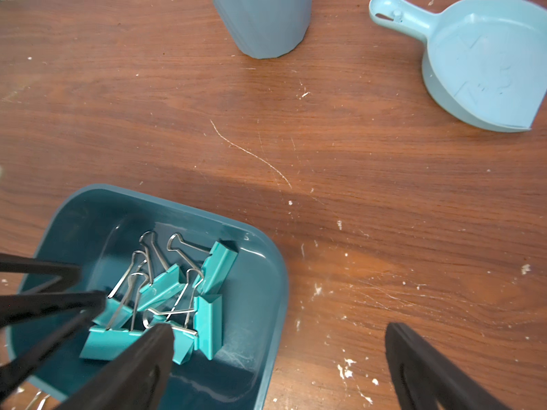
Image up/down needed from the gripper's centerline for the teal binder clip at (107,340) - down
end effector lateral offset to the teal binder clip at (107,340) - left: 16.4 centimeters
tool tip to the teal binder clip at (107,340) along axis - 8.7 centimeters
